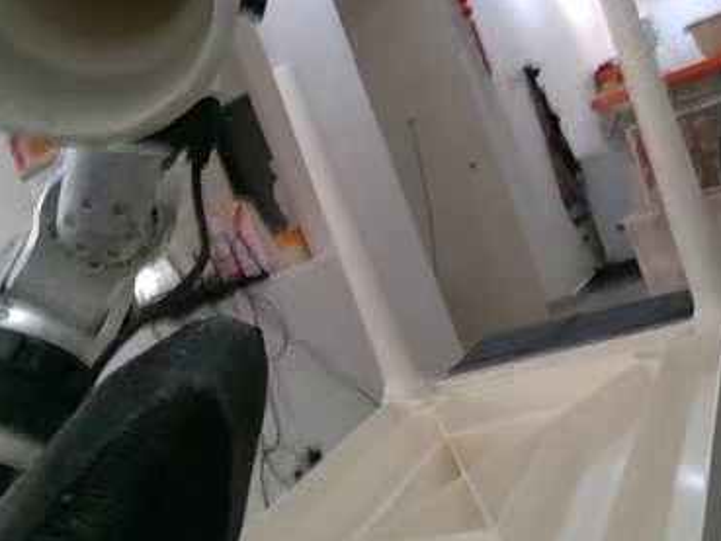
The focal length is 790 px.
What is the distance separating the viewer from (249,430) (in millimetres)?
93

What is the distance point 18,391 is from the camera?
320mm

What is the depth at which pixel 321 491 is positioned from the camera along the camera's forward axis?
64.9 cm

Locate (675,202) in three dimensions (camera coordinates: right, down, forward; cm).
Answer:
(29.2, -6.3, 70.7)

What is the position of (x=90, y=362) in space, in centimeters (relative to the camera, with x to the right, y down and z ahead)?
(-11.0, 3.8, 34.2)

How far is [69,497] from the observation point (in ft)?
0.22

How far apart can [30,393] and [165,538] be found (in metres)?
0.27

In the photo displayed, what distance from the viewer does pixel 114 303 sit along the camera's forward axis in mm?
347

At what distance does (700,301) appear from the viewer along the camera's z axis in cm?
70.0

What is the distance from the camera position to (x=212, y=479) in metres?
0.08

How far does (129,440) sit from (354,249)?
0.74m

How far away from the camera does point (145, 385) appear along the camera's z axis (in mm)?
78

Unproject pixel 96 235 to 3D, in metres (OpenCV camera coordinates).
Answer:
(-0.105, -0.014, 0.332)

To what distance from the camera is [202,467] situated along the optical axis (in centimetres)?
8.0
